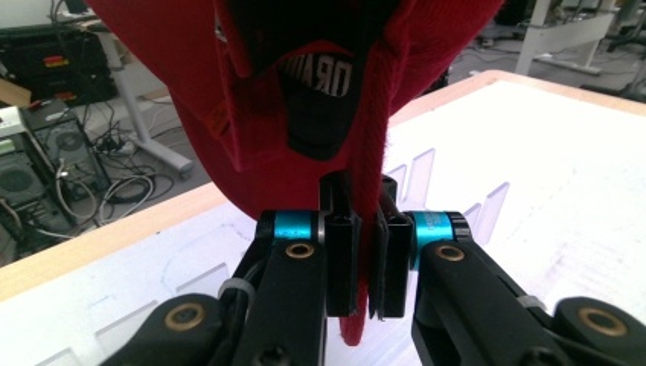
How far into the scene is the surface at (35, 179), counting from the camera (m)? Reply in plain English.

1.130 metres.

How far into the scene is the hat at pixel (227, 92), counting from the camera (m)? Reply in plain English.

0.098 metres.

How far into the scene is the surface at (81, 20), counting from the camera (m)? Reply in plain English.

1.174 metres.

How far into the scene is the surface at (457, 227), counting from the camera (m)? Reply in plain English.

0.081 metres.

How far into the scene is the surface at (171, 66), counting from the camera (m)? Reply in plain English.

0.102 metres.

